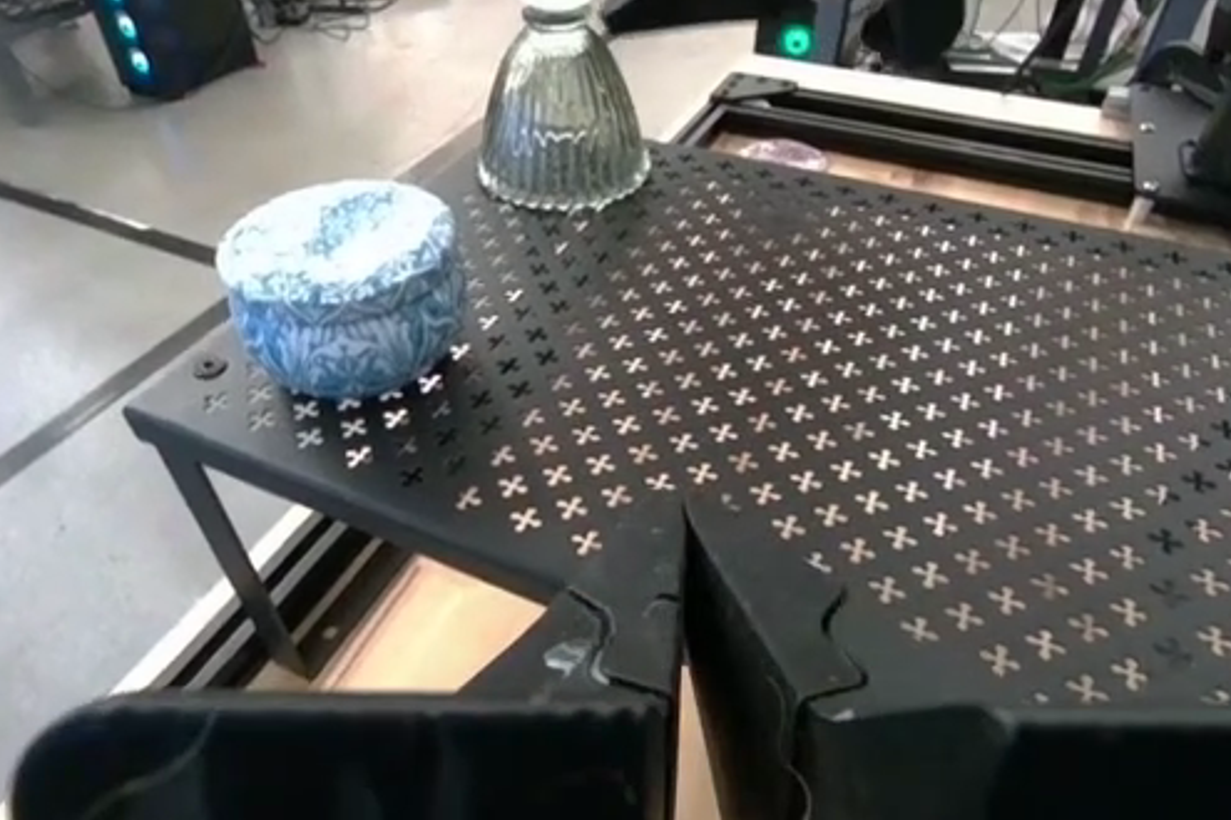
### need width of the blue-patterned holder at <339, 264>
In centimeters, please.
5.7 centimeters

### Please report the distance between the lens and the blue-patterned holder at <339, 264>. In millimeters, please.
197 millimeters

